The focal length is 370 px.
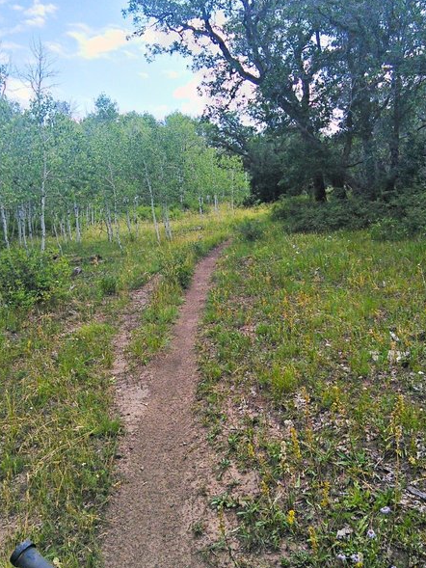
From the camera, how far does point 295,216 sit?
20.7 m

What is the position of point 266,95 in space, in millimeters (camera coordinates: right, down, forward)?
(2584, -9073, 17871)

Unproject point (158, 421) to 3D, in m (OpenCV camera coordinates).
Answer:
(-0.83, 2.10, 5.64)

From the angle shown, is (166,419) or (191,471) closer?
(191,471)

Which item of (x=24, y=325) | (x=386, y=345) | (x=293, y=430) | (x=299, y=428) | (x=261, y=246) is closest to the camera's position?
(x=293, y=430)

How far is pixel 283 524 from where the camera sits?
356 cm

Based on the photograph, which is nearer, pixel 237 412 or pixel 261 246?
pixel 237 412

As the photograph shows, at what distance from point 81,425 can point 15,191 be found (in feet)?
65.1

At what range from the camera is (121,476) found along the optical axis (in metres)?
4.63

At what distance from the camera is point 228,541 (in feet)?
11.7

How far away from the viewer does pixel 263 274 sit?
11.5 meters

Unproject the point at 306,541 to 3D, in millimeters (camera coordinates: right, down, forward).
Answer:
(853, 2334, 3362)

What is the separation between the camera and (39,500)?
425 cm

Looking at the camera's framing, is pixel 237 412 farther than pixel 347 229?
No

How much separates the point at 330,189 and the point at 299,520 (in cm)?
2842

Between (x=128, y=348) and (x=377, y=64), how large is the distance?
14.6 m

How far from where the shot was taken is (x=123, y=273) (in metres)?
14.7

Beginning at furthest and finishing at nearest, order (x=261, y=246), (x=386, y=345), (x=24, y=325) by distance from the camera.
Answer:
(x=261, y=246)
(x=24, y=325)
(x=386, y=345)

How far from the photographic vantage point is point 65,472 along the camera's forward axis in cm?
455

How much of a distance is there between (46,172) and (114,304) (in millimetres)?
12533

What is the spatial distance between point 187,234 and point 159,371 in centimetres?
1932

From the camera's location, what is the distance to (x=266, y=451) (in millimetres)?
4575

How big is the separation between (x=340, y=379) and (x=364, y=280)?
4.62m
